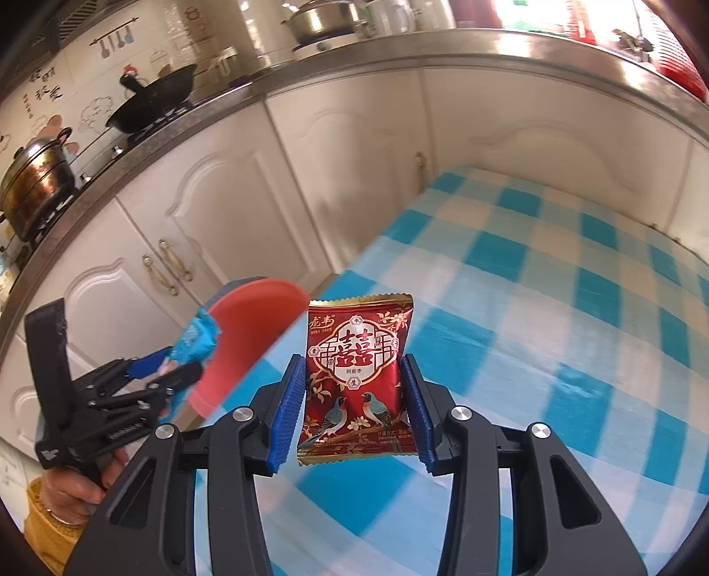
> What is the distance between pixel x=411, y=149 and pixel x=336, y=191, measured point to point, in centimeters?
26.1
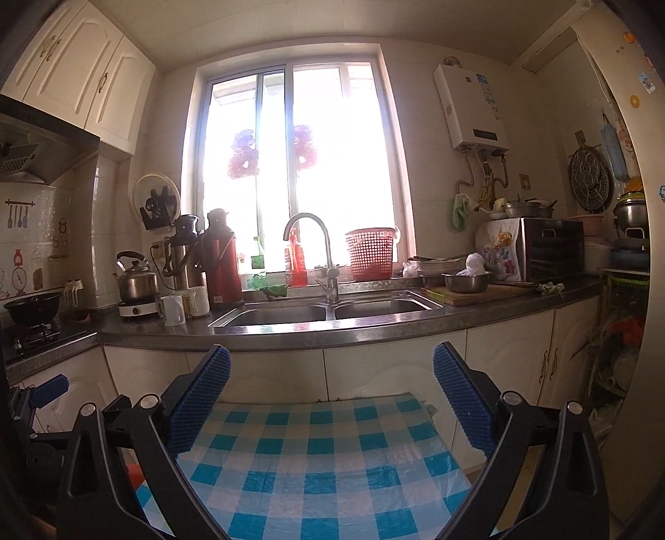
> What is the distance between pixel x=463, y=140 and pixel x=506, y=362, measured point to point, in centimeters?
100.1
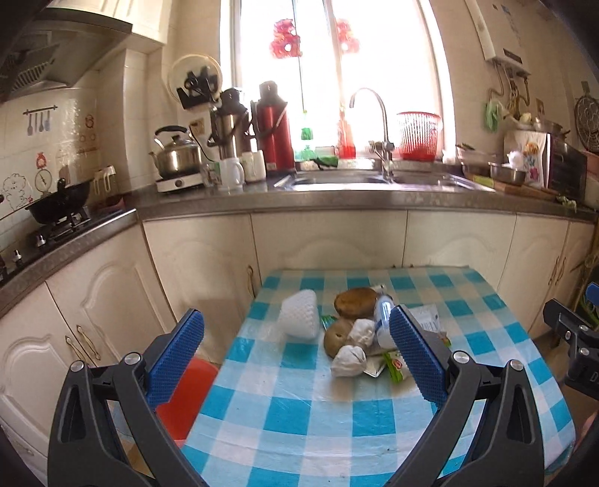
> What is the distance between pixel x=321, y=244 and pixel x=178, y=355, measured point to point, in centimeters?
52.8
